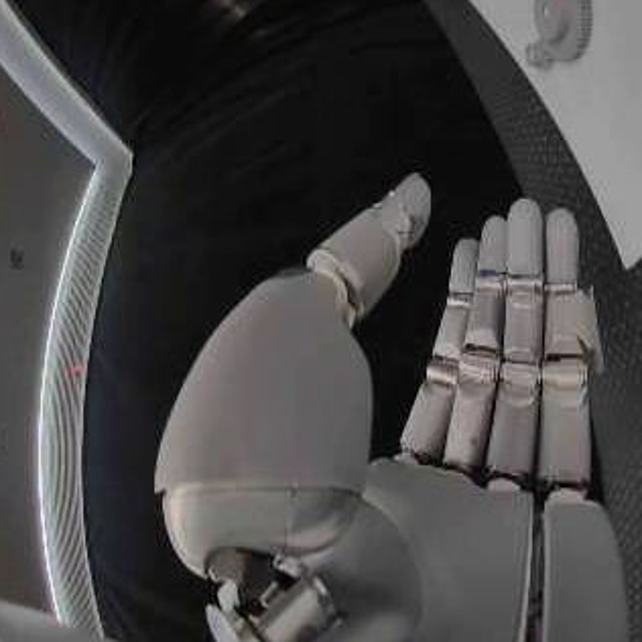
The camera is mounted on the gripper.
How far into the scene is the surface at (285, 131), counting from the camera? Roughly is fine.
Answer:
Estimated at 1069mm.
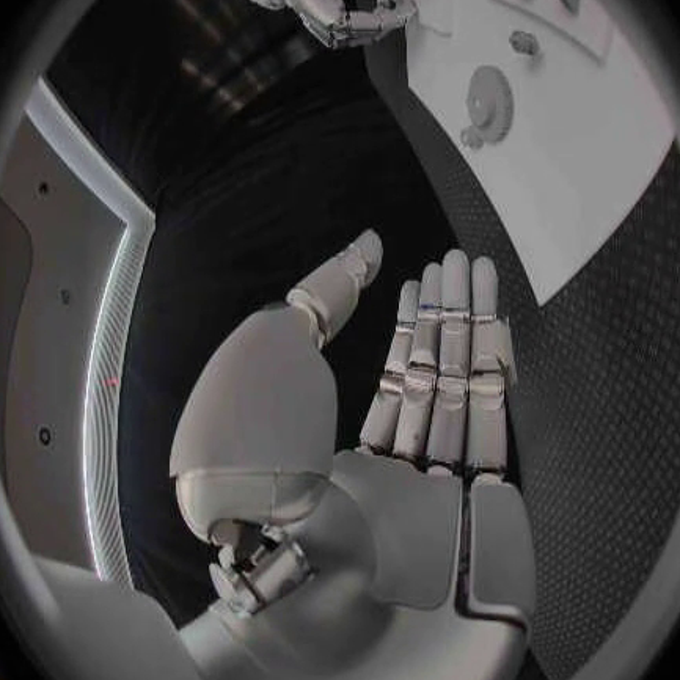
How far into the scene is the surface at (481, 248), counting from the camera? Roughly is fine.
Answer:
Estimated at 244mm.
